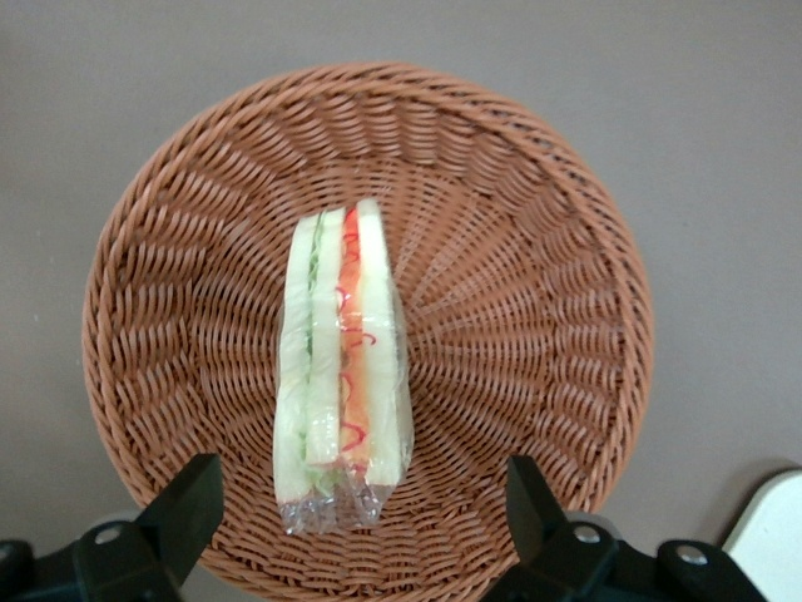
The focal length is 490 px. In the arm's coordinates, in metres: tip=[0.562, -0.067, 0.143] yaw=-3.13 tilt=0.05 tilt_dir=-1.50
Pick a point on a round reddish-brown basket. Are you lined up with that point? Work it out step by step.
Round reddish-brown basket: at (519, 270)
Going straight down, the gripper lands at: (372, 439)
Error right in the picture ≈ 0.081 m
Error up in the picture ≈ 0.058 m
Picture right, in the arm's axes = (cos(yaw), sin(yaw)) = (cos(-3.13), sin(-3.13)) = (-1.000, -0.012)
Picture up, in the arm's axes = (-sin(yaw), cos(yaw)) = (0.012, -1.000)
Move = error right × picture right + error up × picture up = 0.081 × (-1.000, -0.012) + 0.058 × (0.012, -1.000) = (-0.080, -0.059) m
New position = tip + move = (0.562, -0.067) + (-0.080, -0.059) = (0.482, -0.126) m
Length of the move = √((-0.080)² + (-0.059)²) = 0.099 m
Lined up (within 0.02 m)? 0.099 ≥ 0.02, so no
